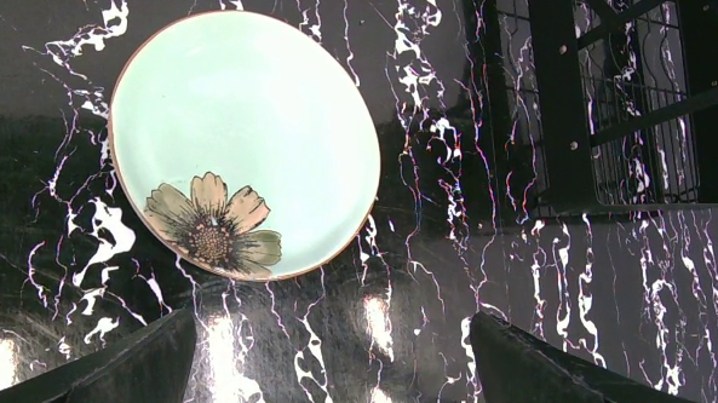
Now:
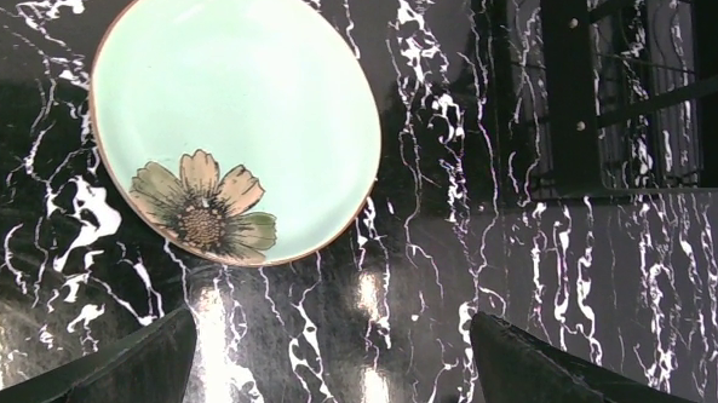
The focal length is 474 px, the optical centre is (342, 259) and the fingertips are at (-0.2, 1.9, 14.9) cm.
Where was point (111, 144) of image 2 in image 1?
[128, 167]
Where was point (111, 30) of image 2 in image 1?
[129, 64]
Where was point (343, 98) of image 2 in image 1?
[343, 123]
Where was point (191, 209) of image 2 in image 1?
[201, 227]
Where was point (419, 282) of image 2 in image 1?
[421, 297]
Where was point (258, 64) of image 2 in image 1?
[263, 93]
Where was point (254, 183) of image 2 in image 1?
[260, 203]
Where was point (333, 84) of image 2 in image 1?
[334, 110]
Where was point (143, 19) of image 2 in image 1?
[158, 54]
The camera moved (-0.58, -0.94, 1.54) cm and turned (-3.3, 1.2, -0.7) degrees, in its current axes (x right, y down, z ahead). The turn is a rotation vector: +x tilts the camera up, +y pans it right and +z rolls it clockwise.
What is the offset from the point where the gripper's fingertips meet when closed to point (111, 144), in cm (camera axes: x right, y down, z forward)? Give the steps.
Same point in image 1: (128, 167)
Lens distortion: small
Corrected for the turn = (128, 167) rotated by (3.3, -1.2, 0.7) degrees = (114, 135)
Shift in y = 135 - 144 = -9 px, too small to triangulate
Depth ≈ 27.8 cm
Right of the camera = (x - centre x) · depth / focal length = (111 - 342) · 27.8 / 474 = -13.5 cm
Down from the camera = (y - centre y) · depth / focal length = (144 - 259) · 27.8 / 474 = -6.7 cm
Offset = (right, down, depth) - fingertips = (-13.5, -6.7, 27.8) - (-0.2, 1.9, 14.9) = (-13.3, -8.6, 12.9) cm
Would closing now pinch that exact spot? no
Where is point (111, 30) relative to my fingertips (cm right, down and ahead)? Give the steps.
Same point in image 1: (129, 64)
Lens distortion: small
Corrected for the turn = (129, 64) rotated by (3.3, -1.2, 0.7) degrees = (114, 26)
Shift in y = 26 - 30 = -4 px, too small to triangulate
Depth ≈ 27.7 cm
Right of the camera ≈ -13.6 cm
Down from the camera ≈ -13.6 cm
Offset = (right, down, depth) - fingertips = (-13.6, -13.6, 27.7) - (-0.2, 1.9, 14.9) = (-13.4, -15.5, 12.8) cm
Would closing now pinch that exact spot? no
